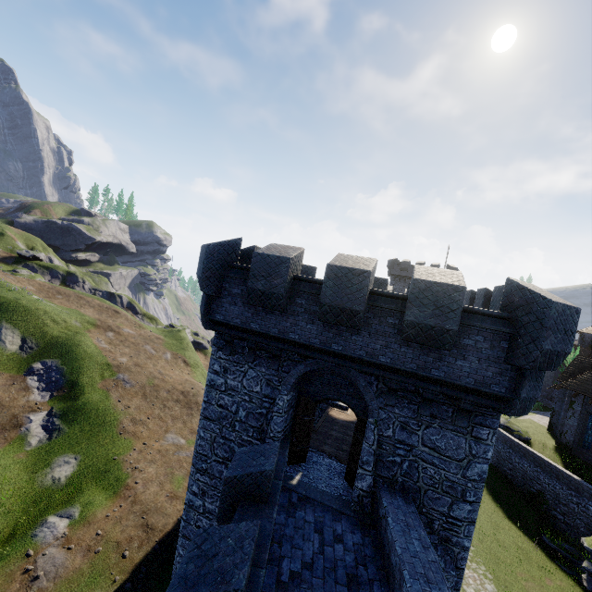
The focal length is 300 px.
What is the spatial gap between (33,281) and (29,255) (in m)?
11.9

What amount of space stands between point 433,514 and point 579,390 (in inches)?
1187

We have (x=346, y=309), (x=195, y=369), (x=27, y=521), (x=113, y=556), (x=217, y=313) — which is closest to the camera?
(x=346, y=309)

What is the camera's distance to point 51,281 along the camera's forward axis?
5200cm

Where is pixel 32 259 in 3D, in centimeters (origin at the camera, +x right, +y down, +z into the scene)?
(-4712, -654, 5300)

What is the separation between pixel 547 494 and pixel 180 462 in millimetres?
30889

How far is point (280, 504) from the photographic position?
9117 millimetres

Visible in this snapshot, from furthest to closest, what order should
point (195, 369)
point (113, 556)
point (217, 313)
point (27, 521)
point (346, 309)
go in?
point (195, 369) → point (27, 521) → point (113, 556) → point (217, 313) → point (346, 309)

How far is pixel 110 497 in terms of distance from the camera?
20.0 m

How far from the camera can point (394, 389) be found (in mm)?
9031

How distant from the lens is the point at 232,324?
10633 millimetres

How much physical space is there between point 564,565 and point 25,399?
148 ft

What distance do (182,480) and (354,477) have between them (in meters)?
17.7

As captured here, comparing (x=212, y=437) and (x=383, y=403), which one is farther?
(x=212, y=437)

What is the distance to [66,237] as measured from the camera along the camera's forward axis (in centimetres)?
6819

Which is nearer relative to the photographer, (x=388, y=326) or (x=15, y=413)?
(x=388, y=326)

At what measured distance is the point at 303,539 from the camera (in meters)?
8.05

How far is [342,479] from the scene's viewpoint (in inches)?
426

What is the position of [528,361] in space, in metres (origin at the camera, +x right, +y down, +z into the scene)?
(5.83, 1.64, 7.42)

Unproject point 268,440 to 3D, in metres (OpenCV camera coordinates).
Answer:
(-0.97, 5.13, 10.48)

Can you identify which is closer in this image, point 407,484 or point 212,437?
point 407,484

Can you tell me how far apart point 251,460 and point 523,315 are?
8.20m

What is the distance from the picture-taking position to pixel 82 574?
1535 centimetres
